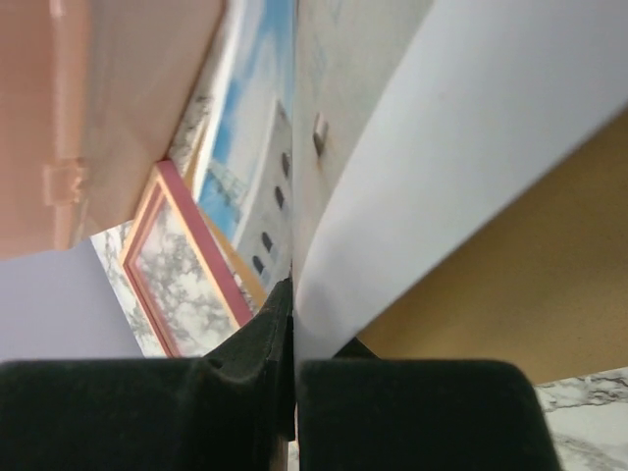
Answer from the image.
**How far are pixel (284, 47) and pixel (116, 179) from each other? (in mm) Leave out the unit.**
263

**For pixel (37, 276) and pixel (193, 130), whose distance to the camera is larger?**
pixel (37, 276)

**How far is pixel (451, 328) from where the picture was taken? (in mm) Leave out the unit.**
238

**pixel (227, 287) further than 200 millimeters from cam
Answer yes or no.**
yes

**does pixel (102, 335) exceed 540 millimeters in distance from the camera
Answer yes or no.**
yes

**Measure the straight-line distance from pixel (193, 130) to pixel (227, 287). (in mm) Leave out the unit.**
170

**Camera distance of pixel (116, 179)? (in mm) Leave out the unit.**
422

**Quick one: depth of pixel (284, 47)? (in mm) Leave out the unit.**
262

